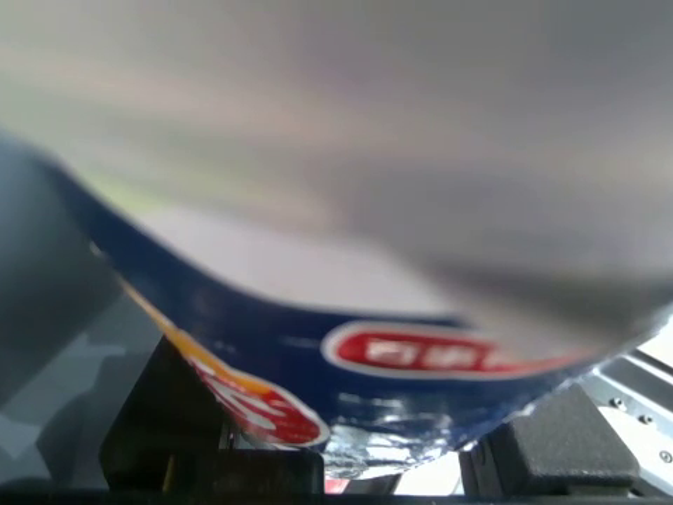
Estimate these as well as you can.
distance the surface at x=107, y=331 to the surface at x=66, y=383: 3 centimeters.
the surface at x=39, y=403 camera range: 22 centimeters.
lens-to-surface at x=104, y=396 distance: 22 centimeters.
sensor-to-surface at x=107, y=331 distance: 24 centimeters.
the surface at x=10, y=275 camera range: 24 centimeters.
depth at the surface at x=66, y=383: 22 centimeters.
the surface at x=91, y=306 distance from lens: 24 centimeters.
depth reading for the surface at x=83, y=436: 21 centimeters.
